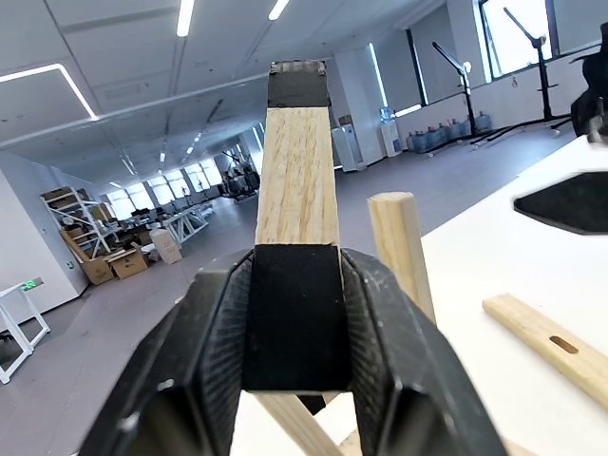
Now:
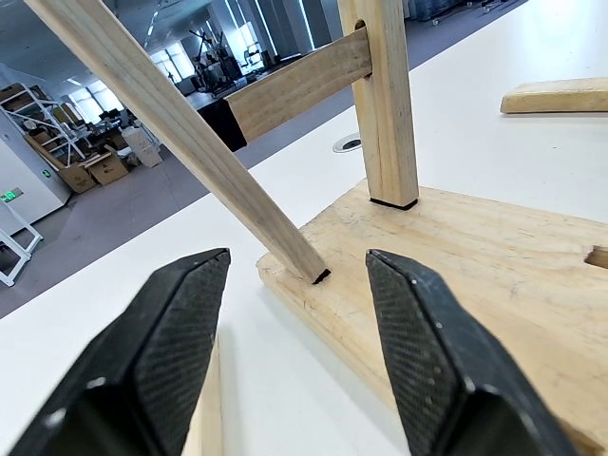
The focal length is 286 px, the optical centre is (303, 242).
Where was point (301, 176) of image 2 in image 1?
hidden
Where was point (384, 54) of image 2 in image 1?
hidden
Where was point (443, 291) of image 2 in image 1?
on the gripper
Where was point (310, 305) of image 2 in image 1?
out of view
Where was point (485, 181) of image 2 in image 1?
[504, 400]
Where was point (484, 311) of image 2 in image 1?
out of view
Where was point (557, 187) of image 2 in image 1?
[564, 421]
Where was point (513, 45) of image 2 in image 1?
[505, 231]
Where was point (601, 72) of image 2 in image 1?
[587, 284]
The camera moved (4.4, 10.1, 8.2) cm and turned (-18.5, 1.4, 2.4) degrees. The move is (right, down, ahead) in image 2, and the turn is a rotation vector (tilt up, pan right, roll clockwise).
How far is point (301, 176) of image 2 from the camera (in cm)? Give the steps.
Same point in image 1: hidden, so can't triangulate
Estimated depth ≈ 39.1 cm
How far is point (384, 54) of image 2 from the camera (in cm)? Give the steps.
Same point in image 1: hidden, so can't triangulate
Estimated depth ≈ 16.9 cm
